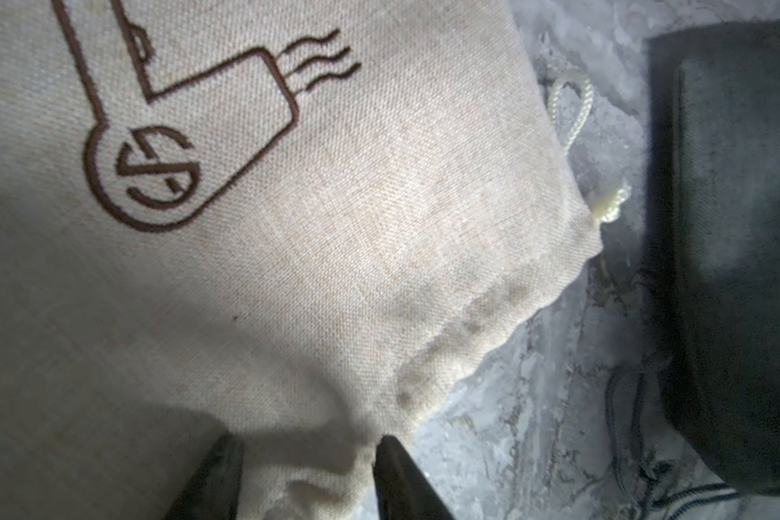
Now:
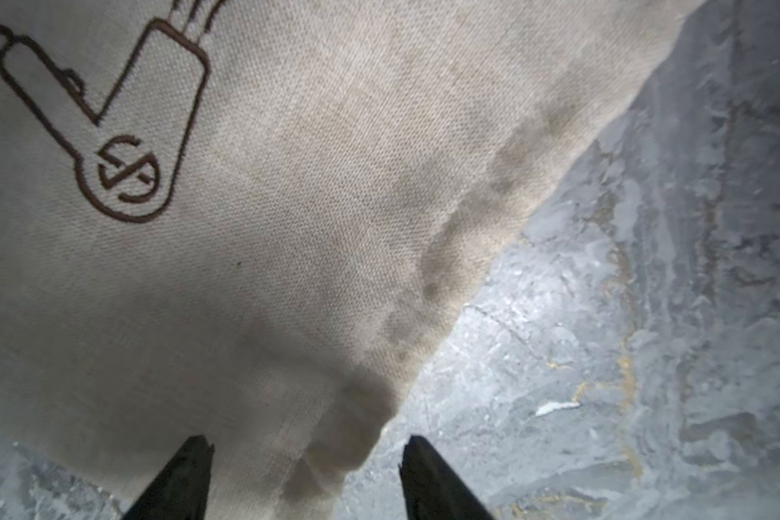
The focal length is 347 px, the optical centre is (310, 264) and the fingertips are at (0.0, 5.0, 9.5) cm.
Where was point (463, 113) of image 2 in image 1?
[459, 260]
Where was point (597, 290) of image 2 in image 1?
[500, 475]
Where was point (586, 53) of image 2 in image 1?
[542, 258]
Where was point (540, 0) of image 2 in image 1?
[531, 212]
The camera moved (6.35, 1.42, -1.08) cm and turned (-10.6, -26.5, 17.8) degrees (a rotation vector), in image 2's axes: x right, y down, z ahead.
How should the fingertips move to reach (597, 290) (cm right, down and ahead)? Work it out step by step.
In image 1: (500, 475)
Lens distortion: small
Without the rotation = (500, 475) rotated by (10.6, 26.5, -17.8) degrees = (852, 358)
Parallax in x = 852 − 597 = 255 px
Pixels from centre = 852 − 310 = 542 px
Depth = (focal length × move right − pixels from centre × move ahead) ÷ parallax = (347 × 6.35 − 542 × (-1.08)) ÷ 255 = (2203.45 − (-585.36)) ÷ 255 = 2788.81 ÷ 255 = 10.9 cm
Right of the camera = (x − centre x) × depth ÷ focal length = (597 − 310) × 10.9 ÷ 347 = 9.0 cm
Down from the camera = (y − centre y) × depth ÷ focal length = (290 − 264) × 10.9 ÷ 347 = 0.8 cm
Offset = (right, down, depth) − fingertips = (9.0, 0.8, 10.9) − (0.0, 5.0, 9.5) = (9.0, -4.2, 1.4) cm
Is that point where the fingertips would close? no
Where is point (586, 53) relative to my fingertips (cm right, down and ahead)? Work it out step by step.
In image 1: (542, 258)
Lens distortion: small
Without the rotation = (542, 258) rotated by (10.6, 26.5, -17.8) degrees = (904, 2)
Parallax in x = 904 − 586 = 318 px
Pixels from centre = 904 − 310 = 594 px
Depth = (focal length × move right − pixels from centre × move ahead) ÷ parallax = (347 × 6.35 − 594 × (-1.08)) ÷ 318 = (2203.45 − (-641.52)) ÷ 318 = 2844.97 ÷ 318 = 8.9 cm
Right of the camera ≈ 7.1 cm
Down from the camera ≈ -5.1 cm
Offset = (right, down, depth) − fingertips = (7.1, -5.1, 8.9) − (0.0, 5.0, 9.5) = (7.1, -10.1, -0.6) cm
Is that point where the fingertips would close? no
